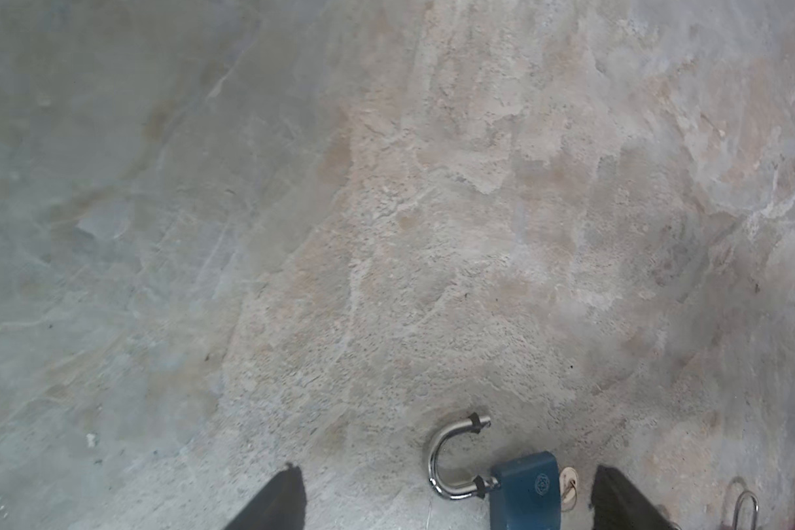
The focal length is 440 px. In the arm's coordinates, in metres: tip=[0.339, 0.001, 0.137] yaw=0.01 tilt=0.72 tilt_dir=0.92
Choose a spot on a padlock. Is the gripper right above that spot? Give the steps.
Padlock: pixel (524, 486)
Going straight down, the gripper lands at: (312, 375)
Gap right in the image ≈ 0.110 m
Gap up in the image ≈ -0.064 m
Image right, in the arm's axes = (cos(yaw), sin(yaw)) = (cos(0.01), sin(0.01)) = (1.000, 0.010)
Image up, in the arm's axes = (-sin(yaw), cos(yaw)) = (-0.010, 1.000)
Move = gap right × image right + gap up × image up = 0.110 × (1.000, 0.010) + (-0.064) × (-0.010, 1.000) = (0.111, -0.063) m
New position = tip + move = (0.339, 0.001) + (0.111, -0.063) = (0.450, -0.062) m
Length of the move = √(0.111² + (-0.063)²) = 0.128 m
Lined up (within 0.02 m)? 0.128 ≥ 0.02, so no
